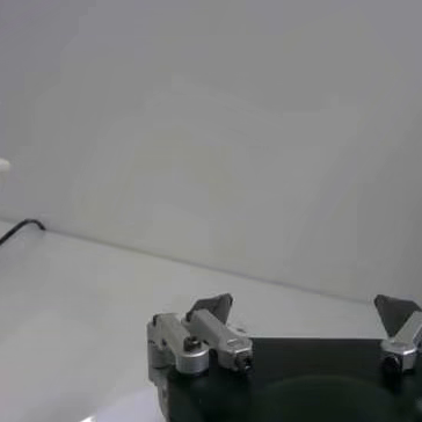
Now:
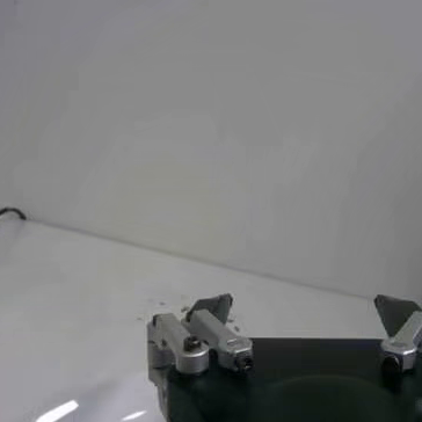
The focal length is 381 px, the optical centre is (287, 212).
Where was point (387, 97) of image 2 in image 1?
[397, 108]
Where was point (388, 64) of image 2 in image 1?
[398, 74]
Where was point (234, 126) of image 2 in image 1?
[245, 138]
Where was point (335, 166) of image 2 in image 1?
[345, 176]
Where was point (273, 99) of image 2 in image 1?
[283, 110]
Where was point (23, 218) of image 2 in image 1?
[43, 229]
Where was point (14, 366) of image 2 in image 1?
[37, 379]
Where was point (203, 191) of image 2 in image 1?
[215, 202]
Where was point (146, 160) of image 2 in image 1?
[160, 172]
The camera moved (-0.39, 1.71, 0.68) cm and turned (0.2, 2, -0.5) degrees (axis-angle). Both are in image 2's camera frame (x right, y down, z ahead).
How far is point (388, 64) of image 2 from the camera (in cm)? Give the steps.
In image 1: (398, 74)
Lens distortion: small
Corrected for the turn = (398, 74) rotated by (-0.2, -2, 0.5) degrees = (385, 78)
Shift in y = 78 - 64 = 14 px
Pixels from centre = 78 - 212 = -134 px
Depth = (focal length * move down - pixels from centre * move ahead) / shift = (381 * 1.71 - (-134) * 0.68) / 14 = (651.51 - (-91.12)) / 14 = 742.63 / 14 = 53.0 cm
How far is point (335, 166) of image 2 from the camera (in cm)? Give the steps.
In image 1: (345, 176)
Lens distortion: small
Corrected for the turn = (345, 176) rotated by (-0.2, -2, 0.5) degrees = (332, 178)
Shift in y = 178 - 166 = 12 px
Pixels from centre = 178 - 212 = -34 px
Depth = (focal length * move down - pixels from centre * move ahead) / shift = (381 * 1.71 - (-34) * 0.68) / 12 = (651.51 - (-23.12)) / 12 = 674.63 / 12 = 56.2 cm
